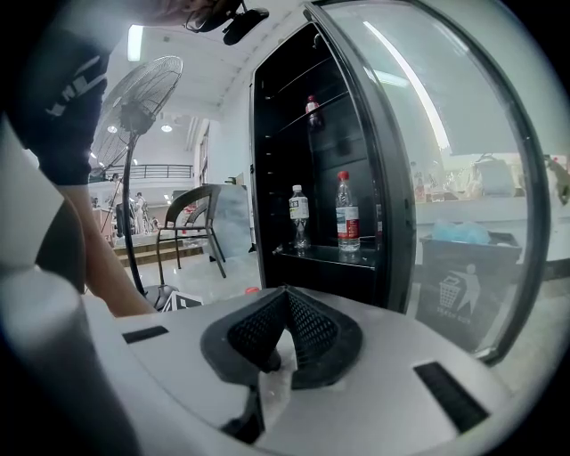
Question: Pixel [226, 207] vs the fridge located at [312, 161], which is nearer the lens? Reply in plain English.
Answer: Checking pixel [226, 207] against the fridge located at [312, 161], the one with less depth is the fridge located at [312, 161].

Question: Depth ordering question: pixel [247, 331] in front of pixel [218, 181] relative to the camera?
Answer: Yes.

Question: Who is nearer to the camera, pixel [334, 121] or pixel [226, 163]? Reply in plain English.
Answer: For pixel [334, 121] versus pixel [226, 163], closer to the camera is pixel [334, 121].

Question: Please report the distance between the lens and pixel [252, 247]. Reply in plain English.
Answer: Measured from the camera, pixel [252, 247] is 165 cm away.

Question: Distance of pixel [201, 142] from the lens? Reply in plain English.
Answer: Pixel [201, 142] lies at roughly 574 cm from the camera.

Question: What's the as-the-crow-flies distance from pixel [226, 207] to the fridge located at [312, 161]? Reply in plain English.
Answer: The real-world distance between pixel [226, 207] and the fridge located at [312, 161] is approximately 116 cm.

